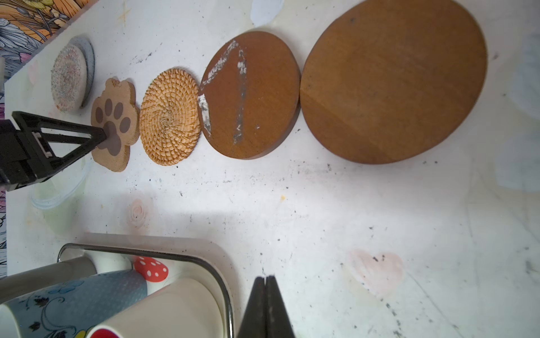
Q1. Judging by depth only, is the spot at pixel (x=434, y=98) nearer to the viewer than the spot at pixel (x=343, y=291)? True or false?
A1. True.

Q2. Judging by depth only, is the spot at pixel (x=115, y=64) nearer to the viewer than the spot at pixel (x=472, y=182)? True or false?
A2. False.

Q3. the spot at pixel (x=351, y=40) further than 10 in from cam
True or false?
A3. False.

